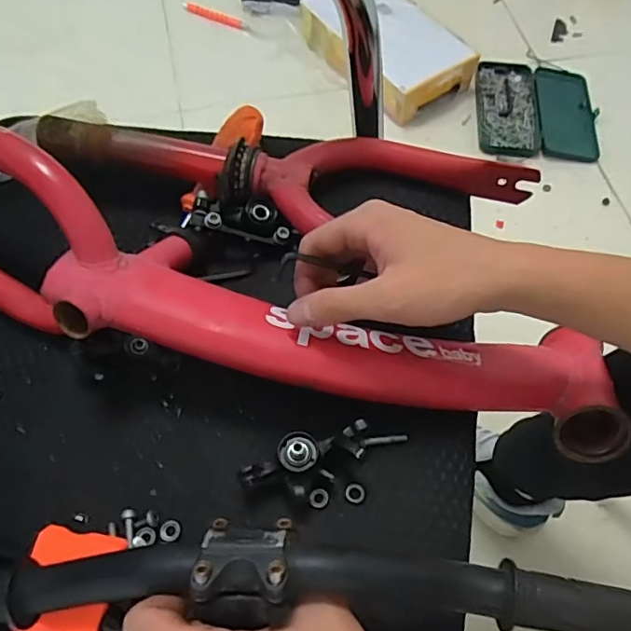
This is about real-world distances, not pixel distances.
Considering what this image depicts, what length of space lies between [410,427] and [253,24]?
3.767ft

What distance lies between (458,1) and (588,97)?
40.2 centimetres

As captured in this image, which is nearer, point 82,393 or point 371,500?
point 371,500

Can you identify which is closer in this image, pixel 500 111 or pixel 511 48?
pixel 500 111

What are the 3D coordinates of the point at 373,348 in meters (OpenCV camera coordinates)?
(0.036, 0.020, 0.332)

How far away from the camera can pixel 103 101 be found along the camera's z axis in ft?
4.003

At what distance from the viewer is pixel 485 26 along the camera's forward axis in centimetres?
136.7

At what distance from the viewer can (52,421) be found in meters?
0.358

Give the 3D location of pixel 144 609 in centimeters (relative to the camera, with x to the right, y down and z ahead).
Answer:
(-7.4, 12.7, 23.0)

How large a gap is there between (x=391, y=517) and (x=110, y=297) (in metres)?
0.214

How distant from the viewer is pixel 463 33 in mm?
1381

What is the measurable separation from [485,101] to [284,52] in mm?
438

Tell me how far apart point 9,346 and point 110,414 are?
0.092 meters

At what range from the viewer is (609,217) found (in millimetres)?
1044

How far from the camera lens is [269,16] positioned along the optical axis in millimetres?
1206

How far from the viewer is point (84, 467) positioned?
0.344 meters

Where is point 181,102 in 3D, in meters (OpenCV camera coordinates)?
(-0.280, -0.443, 1.159)

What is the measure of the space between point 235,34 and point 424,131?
19.60 inches

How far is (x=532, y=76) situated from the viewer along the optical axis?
1177 millimetres

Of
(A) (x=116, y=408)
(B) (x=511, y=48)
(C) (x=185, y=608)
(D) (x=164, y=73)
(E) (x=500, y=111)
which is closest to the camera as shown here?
(C) (x=185, y=608)

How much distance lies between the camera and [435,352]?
13.57 inches

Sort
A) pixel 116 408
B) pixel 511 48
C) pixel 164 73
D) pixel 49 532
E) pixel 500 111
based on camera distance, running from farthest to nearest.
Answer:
pixel 511 48 > pixel 164 73 > pixel 500 111 > pixel 116 408 > pixel 49 532

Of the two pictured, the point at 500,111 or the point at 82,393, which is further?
the point at 500,111
